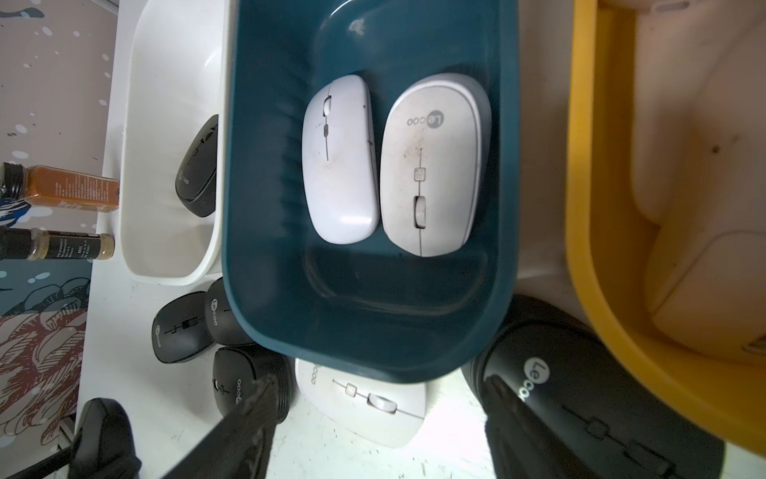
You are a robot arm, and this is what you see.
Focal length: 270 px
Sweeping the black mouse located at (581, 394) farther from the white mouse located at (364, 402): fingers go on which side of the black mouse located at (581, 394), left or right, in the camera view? left
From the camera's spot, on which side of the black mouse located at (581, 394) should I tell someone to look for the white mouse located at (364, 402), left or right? left
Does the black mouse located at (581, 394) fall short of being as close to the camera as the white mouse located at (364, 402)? no
